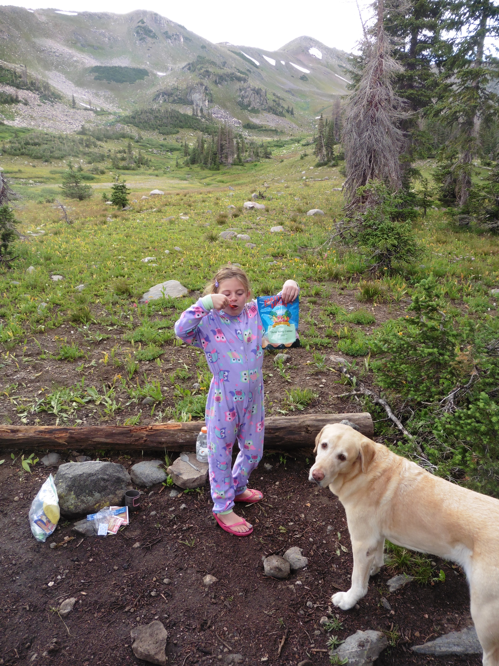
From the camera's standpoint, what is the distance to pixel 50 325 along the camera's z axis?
7742 mm

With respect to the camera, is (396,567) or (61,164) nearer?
(396,567)

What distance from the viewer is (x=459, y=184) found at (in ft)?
61.6

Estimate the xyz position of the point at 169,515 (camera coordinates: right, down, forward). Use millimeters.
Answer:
(-839, 1916, 3713)

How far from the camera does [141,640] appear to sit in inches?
102

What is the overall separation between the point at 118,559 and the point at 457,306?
8268 millimetres

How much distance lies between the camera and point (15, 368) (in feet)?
20.6

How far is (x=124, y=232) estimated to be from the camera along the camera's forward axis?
621 inches

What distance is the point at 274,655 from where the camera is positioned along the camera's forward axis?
2551mm

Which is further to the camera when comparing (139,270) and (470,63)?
(470,63)

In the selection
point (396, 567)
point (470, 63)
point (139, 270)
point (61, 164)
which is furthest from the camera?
point (61, 164)

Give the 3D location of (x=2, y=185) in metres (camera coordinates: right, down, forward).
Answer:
(-8.63, -5.14, 12.34)

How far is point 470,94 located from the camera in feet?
50.4

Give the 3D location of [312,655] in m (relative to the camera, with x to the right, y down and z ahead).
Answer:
(0.45, 2.33, 2.55)

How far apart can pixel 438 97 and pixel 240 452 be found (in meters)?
21.0

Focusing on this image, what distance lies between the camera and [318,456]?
269 centimetres

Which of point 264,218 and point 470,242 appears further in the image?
point 264,218

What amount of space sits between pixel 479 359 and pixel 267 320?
7.41ft

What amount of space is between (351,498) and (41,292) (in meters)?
9.64

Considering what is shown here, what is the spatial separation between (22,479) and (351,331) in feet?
19.0

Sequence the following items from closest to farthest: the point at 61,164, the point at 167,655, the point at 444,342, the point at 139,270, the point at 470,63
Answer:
1. the point at 167,655
2. the point at 444,342
3. the point at 139,270
4. the point at 470,63
5. the point at 61,164

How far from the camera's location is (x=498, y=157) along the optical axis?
1644 centimetres

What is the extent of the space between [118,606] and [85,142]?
85856 mm
